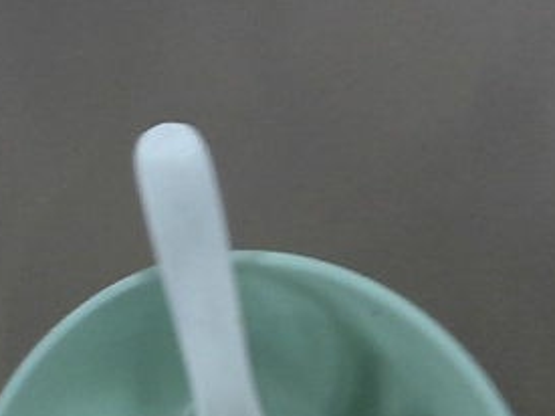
(1) Let me know the depth of the point at x=178, y=61. Use centimetres.
Solution: around 29.4 centimetres
(2) Let me know the depth of the point at x=364, y=152. Use centimetres.
Solution: around 27.7 centimetres
(3) Let me know the depth of the point at x=229, y=5. Use centimetres.
Solution: around 29.4 centimetres
